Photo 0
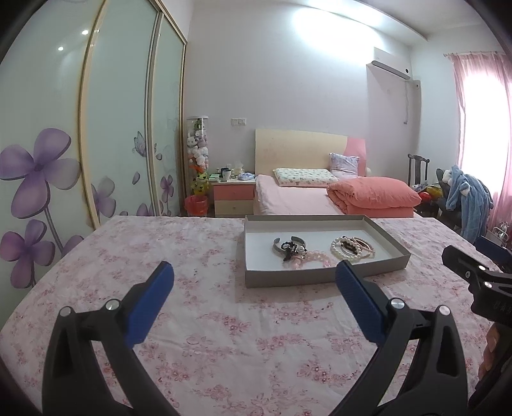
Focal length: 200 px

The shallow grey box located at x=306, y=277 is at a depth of 0.28 m.
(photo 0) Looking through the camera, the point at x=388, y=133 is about 2.28 m away.
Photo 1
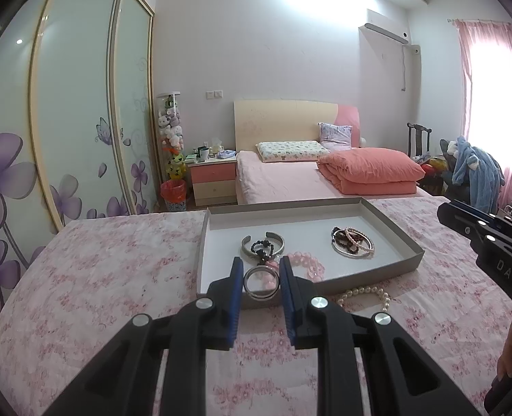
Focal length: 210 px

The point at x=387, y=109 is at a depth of 2.24 m.
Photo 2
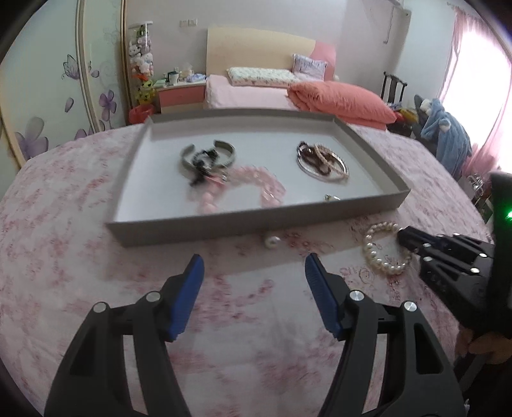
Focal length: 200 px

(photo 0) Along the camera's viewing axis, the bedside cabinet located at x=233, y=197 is 2.12 m out.
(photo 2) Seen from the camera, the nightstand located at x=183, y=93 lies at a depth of 1.51 m.
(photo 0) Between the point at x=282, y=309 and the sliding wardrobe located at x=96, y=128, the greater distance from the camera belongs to the sliding wardrobe located at x=96, y=128.
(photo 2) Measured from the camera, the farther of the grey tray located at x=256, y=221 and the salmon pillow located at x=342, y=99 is the salmon pillow.
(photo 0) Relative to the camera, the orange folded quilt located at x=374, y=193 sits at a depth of 1.22 m.
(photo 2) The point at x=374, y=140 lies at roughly 0.35 m from the camera.
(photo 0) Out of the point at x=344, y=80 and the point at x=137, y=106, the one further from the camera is the point at x=344, y=80.
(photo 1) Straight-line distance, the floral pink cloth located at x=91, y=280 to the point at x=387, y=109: 3.22 m.
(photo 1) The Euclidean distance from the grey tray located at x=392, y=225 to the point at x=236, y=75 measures 2.19 m.
